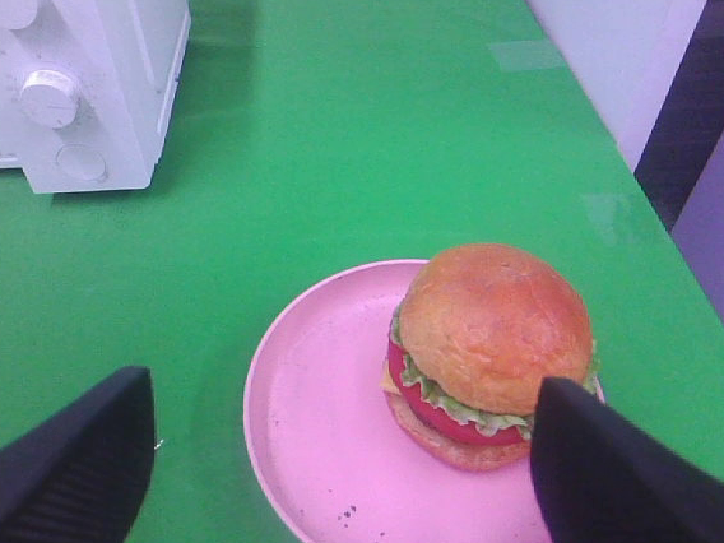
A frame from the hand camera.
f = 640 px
Q1. Is the distance from the camera to the point at x=282, y=142 smaller than the distance from the camera to the point at x=529, y=395?
A) No
B) Yes
A1. A

Q2. Check the photo: how much farther is the point at x=93, y=340 than the burger at x=492, y=349?
A) 26 cm
B) 14 cm
A2. B

Q3. Is the point at x=367, y=324 at a shallower depth than the point at x=432, y=293?
A) Yes
B) No
A3. B

Q4. From the camera, how far is the point at x=77, y=314?
A) 14 cm
B) 30 cm
C) 21 cm
D) 44 cm
A4. D

Q5. Find the depth of the point at x=112, y=490.
A) 15 cm
B) 3 cm
C) 5 cm
D) 9 cm
A5. D

Q6. how far away is the point at x=112, y=490 from the burger at x=492, y=349
A) 42 cm
B) 22 cm
A6. B

